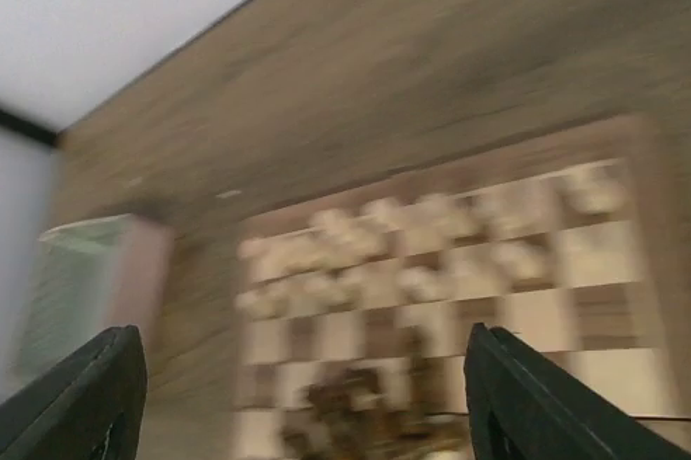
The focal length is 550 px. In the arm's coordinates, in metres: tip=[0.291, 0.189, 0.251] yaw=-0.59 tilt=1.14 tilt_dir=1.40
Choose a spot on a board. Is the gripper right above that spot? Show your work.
Board: pixel (608, 306)
Going straight down, the gripper lands at: (652, 446)
Offset right in the image ≈ 0.005 m (as if seen from straight overhead; perspective puts the point's pixel left of the landing spot)
Offset up in the image ≈ 0.057 m
Image right, in the arm's axes = (cos(yaw), sin(yaw)) = (cos(-0.59), sin(-0.59)) = (0.831, -0.556)
Image up, in the arm's axes = (-sin(yaw), cos(yaw)) = (0.556, 0.831)
Move = offset right · image right + offset up · image up = 0.005 · (0.831, -0.556) + 0.057 · (0.556, 0.831) = (0.036, 0.045) m
Goal = tip + move = (0.291, 0.189) + (0.036, 0.045) = (0.327, 0.234) m
Length of the move = √(0.036² + 0.045²) = 0.058 m
Lined up (within 0.02 m)? 0.058 ≥ 0.02, so no
